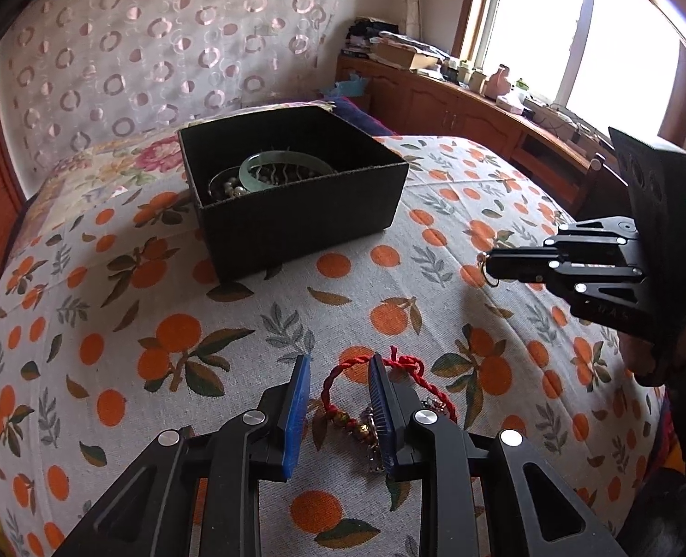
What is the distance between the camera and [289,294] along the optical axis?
0.519 feet

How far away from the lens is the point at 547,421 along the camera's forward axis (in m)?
0.122

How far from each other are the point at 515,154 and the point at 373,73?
1.106 m

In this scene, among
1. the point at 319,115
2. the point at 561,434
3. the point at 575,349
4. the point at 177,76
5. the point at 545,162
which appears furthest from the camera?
the point at 177,76

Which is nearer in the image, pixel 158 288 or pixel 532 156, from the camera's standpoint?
pixel 158 288

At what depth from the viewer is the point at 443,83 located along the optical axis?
1.194 metres

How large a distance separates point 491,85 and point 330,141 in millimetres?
1563

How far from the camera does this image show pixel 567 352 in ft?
0.513

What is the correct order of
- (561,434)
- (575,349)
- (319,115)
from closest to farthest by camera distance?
(561,434) < (575,349) < (319,115)

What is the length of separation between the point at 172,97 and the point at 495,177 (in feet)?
6.372

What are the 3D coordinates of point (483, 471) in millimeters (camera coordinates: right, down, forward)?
(41, 55, 60)

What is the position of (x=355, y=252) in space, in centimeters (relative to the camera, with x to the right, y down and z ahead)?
(0.9, -1.7, 18.7)

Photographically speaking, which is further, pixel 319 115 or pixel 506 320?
pixel 319 115

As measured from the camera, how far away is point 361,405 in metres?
0.123

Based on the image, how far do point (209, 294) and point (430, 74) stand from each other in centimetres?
177.3

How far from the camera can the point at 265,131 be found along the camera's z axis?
0.213 meters

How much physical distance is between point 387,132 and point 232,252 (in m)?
1.103

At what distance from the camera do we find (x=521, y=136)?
0.974 meters

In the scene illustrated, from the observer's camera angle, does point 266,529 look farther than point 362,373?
No

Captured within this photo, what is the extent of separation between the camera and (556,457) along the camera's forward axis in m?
0.106

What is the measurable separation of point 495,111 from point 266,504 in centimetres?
148.9

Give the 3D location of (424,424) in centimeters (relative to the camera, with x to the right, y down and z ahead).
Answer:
(2.3, 4.1, 6.9)

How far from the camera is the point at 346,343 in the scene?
0.143 metres
